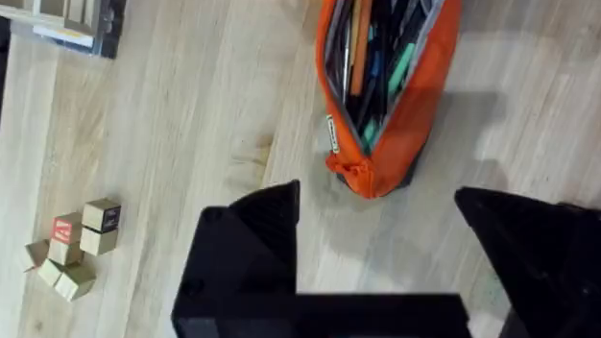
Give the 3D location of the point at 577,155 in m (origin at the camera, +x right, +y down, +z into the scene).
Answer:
(0.257, -0.013, 0.326)

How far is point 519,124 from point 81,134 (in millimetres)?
522

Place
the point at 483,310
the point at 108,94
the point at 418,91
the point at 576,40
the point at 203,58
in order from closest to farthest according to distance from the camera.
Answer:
the point at 418,91, the point at 576,40, the point at 483,310, the point at 203,58, the point at 108,94

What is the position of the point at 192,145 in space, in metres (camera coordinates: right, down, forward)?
(-0.132, -0.029, 0.427)

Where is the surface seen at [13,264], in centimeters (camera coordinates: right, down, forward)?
(-43.0, 14.3, 52.3)

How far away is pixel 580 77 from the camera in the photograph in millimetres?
320

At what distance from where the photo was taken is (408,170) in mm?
360

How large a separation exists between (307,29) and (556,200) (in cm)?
30.0

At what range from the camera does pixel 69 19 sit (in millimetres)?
387

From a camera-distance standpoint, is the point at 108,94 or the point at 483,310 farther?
the point at 108,94

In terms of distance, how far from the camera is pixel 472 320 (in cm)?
36.1

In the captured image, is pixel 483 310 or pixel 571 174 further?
pixel 483 310

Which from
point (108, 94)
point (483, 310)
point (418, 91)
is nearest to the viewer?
point (418, 91)

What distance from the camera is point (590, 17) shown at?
315 mm

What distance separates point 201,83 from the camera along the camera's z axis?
1.368 feet

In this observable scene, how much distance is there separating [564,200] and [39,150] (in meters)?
0.638

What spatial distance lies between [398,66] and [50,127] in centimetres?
46.5

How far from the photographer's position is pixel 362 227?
0.382m

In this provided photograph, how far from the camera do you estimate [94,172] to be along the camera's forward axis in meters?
0.469

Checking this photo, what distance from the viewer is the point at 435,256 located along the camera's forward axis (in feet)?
1.198

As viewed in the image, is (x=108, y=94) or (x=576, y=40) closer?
(x=576, y=40)

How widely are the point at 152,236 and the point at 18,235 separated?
23.3 cm

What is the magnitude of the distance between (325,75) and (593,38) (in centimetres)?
24.6
